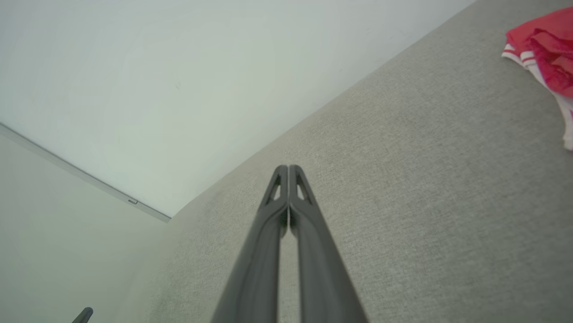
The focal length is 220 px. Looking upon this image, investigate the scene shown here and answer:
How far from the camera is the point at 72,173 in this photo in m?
0.925

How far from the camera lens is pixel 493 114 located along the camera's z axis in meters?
0.191

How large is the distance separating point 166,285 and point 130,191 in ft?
2.559

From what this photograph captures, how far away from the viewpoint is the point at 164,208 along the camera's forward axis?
107.6 cm

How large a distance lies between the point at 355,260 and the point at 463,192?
0.106 metres

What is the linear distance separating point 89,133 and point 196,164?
0.413m

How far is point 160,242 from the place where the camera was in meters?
0.636

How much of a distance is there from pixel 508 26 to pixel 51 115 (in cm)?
122.8

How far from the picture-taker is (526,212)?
5.41 inches

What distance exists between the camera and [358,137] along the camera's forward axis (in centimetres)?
29.8

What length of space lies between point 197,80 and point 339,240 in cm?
61.7

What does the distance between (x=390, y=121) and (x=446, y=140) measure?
0.078 m

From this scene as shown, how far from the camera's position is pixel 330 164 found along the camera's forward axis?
29.9 cm

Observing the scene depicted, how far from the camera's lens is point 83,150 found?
2.843 ft

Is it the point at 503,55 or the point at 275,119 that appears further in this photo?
the point at 275,119

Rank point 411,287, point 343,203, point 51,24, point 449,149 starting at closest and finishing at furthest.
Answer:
1. point 411,287
2. point 449,149
3. point 343,203
4. point 51,24

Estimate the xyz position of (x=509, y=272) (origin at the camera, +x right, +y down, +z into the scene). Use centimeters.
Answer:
(14.2, 7.2, 12.7)

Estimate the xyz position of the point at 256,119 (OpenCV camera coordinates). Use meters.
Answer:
(-0.089, -0.126, 0.707)

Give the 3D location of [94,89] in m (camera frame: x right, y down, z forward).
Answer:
(-0.620, -0.221, 0.692)

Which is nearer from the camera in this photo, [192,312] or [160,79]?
[192,312]

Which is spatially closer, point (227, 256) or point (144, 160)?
point (227, 256)

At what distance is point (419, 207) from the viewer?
0.609 ft

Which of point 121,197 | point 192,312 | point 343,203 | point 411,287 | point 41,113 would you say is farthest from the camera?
point 121,197
